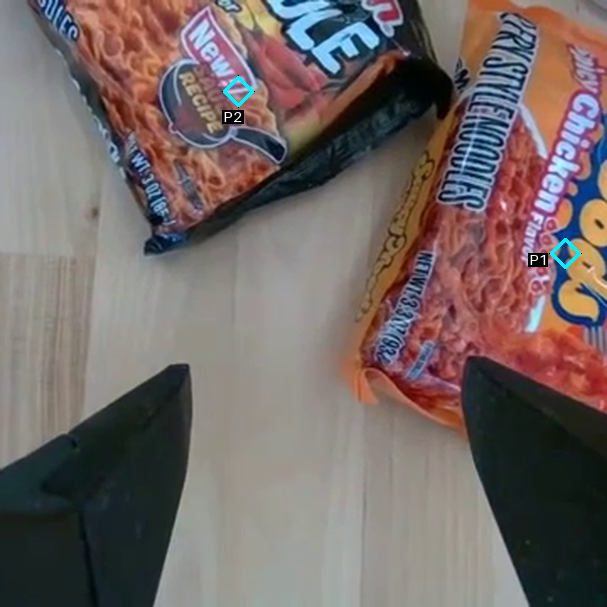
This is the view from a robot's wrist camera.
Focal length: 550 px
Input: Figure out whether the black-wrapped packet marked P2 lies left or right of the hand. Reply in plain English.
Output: In this image, the black-wrapped packet marked P2 sits on the gripper's left.
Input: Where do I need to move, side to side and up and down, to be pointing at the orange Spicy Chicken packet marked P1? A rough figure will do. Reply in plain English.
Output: The gripper is lined up with the orange Spicy Chicken packet marked P1 once it moves 7 centimeters to the right and 1 centimeter up.
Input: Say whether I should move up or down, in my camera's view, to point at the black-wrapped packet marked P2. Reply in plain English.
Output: Judging by the wrist camera, the tool tip reaches alignment with the black-wrapped packet marked P2 by moving up.
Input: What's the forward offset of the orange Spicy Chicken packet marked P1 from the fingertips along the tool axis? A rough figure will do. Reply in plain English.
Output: Looking down the gripper's axis, the fingertips are behind the orange Spicy Chicken packet marked P1 by 5 centimeters.
